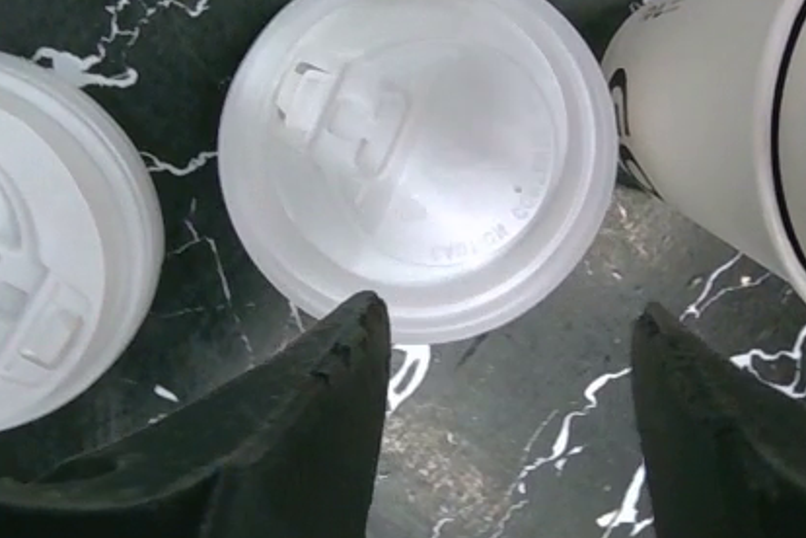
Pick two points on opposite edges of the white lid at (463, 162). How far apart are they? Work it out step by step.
Physical size ≈ 9.2 cm
Endpoints: (232, 87), (605, 209)
Apparent size = √((605 − 232)² + (209 − 87)²) = 392 px
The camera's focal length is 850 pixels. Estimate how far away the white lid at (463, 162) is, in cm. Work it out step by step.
Depth = focal length × physical size / apparent size = 850 × 9.2 / 392 = 19.9 cm
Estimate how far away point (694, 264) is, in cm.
26.2
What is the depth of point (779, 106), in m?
0.137
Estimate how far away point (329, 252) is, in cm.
20.4
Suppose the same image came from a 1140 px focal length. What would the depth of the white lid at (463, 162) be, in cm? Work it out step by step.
Depth = focal length × physical size / apparent size = 1140 × 9.2 / 392 = 26.8 cm
